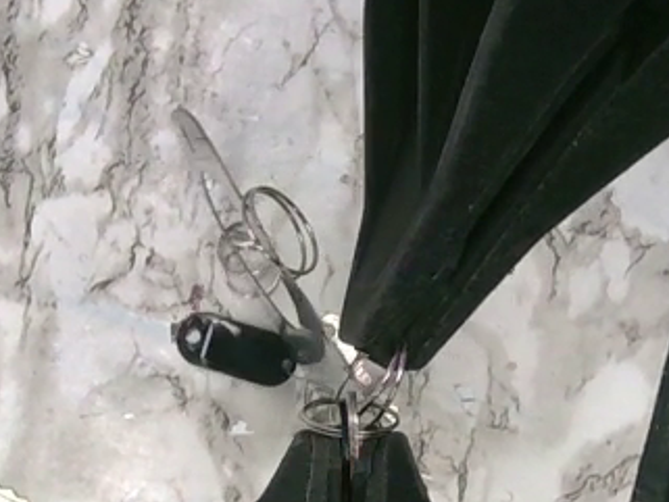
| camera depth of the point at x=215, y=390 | 0.33 metres. |
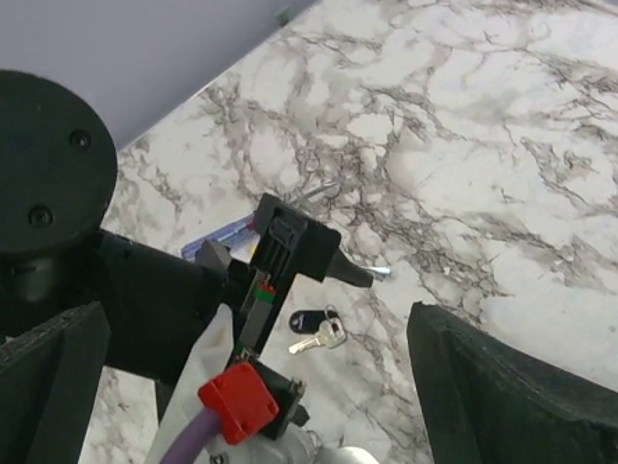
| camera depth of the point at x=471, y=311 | 0.45 metres. |
